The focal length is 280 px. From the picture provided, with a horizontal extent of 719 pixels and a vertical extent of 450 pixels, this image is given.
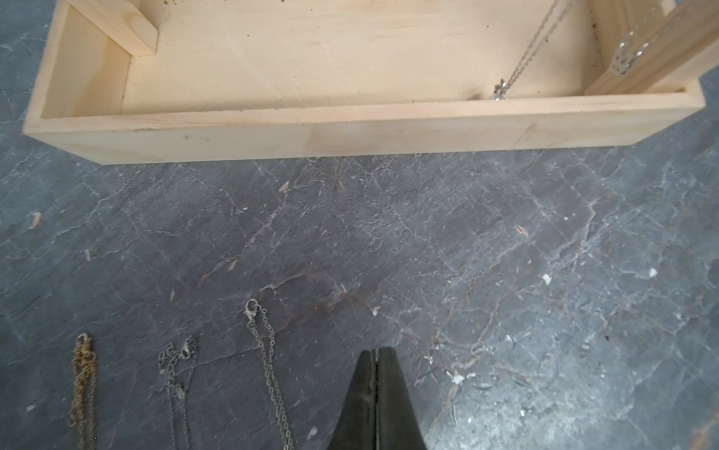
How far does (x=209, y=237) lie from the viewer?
0.156 m

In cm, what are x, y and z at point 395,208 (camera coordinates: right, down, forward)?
(2.0, -0.9, 15.1)

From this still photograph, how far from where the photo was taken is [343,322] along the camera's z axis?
14.3 centimetres

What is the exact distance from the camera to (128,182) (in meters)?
0.165

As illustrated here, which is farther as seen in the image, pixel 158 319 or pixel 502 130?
pixel 158 319

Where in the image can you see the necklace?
(531, 46)

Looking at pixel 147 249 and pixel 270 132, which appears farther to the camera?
pixel 147 249

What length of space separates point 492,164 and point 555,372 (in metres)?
0.101

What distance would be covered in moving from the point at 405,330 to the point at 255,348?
7.5 cm

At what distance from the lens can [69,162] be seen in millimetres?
170

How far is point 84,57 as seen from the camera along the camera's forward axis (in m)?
0.150

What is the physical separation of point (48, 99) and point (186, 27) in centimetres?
8.4

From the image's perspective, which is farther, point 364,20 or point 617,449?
point 364,20

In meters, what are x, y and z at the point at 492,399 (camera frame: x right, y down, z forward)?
(0.063, 0.077, 0.132)

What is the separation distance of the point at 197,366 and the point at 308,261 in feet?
0.235

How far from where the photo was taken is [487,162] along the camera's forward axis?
151mm

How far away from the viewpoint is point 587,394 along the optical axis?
5.09 inches

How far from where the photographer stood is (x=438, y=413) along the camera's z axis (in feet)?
0.437
